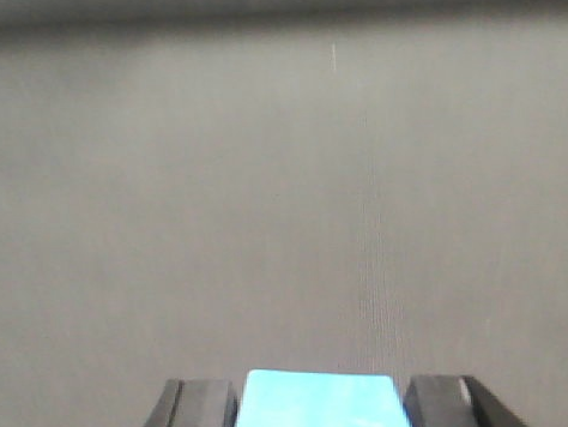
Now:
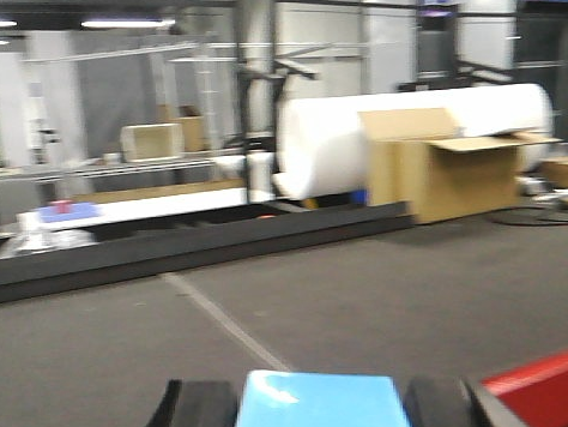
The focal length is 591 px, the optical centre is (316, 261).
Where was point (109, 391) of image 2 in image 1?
[83, 168]
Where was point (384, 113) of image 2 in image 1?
out of view
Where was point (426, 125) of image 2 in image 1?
out of view
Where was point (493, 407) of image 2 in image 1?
on the gripper
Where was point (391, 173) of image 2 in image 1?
out of view
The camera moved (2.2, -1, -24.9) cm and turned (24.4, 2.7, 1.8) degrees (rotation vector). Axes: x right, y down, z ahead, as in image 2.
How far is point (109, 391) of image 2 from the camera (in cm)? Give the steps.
Match in image 1: (83, 168)
Lens distortion: small
With the camera's turn undone = (83, 168) rotated by (-24.4, -2.7, -1.8) degrees = (44, 434)
Parallax in x = 44 - 109 = -65 px
Pixels from centre = 44 - 316 = -272 px
Depth = (focal length * move right - pixels from centre * move ahead) / parallax = (591 * 2.2 - (-272) * (-24.9)) / (-65) = (1300.2 - 6772.8) / (-65) = -5472.6 / (-65) = 84.2 cm
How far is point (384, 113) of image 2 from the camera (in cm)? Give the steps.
Match in image 1: out of view, so can't triangulate
Depth ~ 184.9 cm
